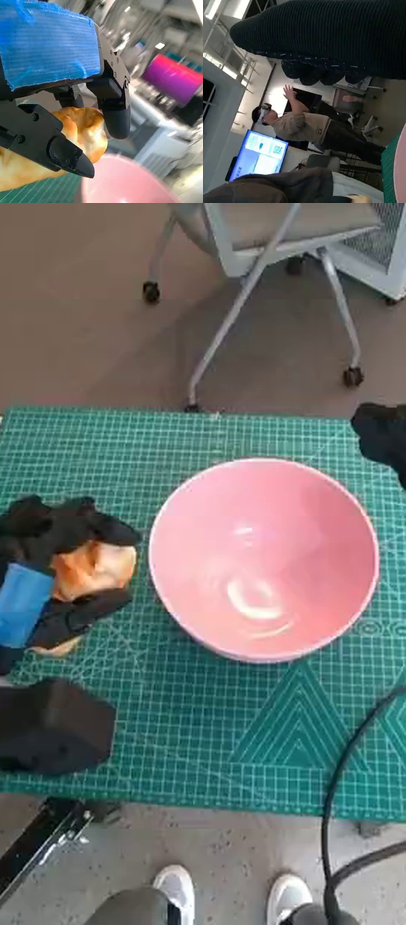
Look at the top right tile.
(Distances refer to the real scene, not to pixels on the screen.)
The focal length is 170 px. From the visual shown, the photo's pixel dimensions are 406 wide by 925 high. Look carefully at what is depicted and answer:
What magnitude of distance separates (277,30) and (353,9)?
0.04 m

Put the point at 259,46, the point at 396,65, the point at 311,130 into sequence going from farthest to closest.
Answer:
the point at 311,130 → the point at 259,46 → the point at 396,65

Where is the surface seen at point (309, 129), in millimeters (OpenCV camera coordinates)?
(39, 226, 1348)

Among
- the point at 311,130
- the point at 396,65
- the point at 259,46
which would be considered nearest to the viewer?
the point at 396,65

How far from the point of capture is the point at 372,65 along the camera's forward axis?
67 millimetres

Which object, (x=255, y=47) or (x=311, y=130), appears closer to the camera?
(x=255, y=47)

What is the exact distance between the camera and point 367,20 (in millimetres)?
63

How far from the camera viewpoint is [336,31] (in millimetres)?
69

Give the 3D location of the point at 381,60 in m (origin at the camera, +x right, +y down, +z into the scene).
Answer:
(0.030, -0.015, 0.064)

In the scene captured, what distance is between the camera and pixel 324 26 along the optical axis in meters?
0.07

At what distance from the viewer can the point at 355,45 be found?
0.07m

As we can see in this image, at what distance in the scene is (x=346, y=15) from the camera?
67 mm

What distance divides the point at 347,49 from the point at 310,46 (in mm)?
17

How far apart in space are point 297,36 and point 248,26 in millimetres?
28

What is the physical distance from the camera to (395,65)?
6.1 cm

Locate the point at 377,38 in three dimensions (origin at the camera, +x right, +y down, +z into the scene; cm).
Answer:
(2.7, -2.3, 6.2)

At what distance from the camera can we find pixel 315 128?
52.65 inches

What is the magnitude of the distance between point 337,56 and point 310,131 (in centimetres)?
130.0

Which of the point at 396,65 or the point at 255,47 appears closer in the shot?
the point at 396,65

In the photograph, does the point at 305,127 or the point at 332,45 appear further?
the point at 305,127

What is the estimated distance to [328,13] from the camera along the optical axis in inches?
2.74

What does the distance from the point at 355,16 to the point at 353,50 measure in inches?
0.50
